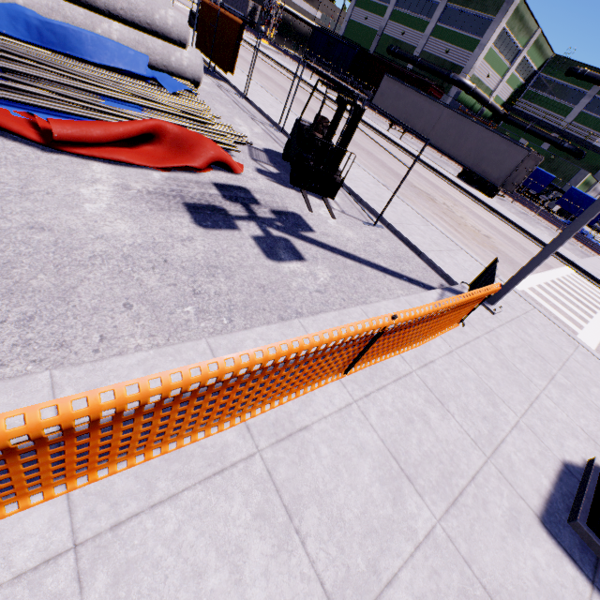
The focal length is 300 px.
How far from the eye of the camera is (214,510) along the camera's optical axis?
83.5 inches

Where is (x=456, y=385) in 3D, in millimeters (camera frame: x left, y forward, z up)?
(-2219, 4266, -1220)

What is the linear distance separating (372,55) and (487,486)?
49.9m

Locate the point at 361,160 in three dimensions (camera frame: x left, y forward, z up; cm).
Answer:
(-288, 1408, 653)

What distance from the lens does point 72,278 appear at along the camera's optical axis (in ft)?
10.4

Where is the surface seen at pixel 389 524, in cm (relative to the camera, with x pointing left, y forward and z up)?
(-76, 254, -190)

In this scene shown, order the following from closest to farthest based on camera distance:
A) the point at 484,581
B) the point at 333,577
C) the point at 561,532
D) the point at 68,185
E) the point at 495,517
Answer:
1. the point at 333,577
2. the point at 484,581
3. the point at 495,517
4. the point at 561,532
5. the point at 68,185

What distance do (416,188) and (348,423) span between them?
46.8 feet

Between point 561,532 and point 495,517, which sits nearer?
point 495,517

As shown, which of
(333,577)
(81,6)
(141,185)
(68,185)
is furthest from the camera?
(81,6)

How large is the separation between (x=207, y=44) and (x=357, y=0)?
4764 centimetres

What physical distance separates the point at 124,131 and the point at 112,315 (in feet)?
12.5

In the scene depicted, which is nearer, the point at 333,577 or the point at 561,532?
the point at 333,577

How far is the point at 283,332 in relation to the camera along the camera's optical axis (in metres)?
3.65

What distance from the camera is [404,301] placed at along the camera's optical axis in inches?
214

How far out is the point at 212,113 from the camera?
8.66 m

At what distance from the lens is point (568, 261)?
53.1 feet

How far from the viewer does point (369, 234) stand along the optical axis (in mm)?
7477

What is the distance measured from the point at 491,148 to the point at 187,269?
83.4ft

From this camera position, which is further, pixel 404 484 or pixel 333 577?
pixel 404 484

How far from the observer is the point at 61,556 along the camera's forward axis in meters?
1.69

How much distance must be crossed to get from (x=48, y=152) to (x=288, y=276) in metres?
4.11

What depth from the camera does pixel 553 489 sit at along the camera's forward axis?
11.8 ft
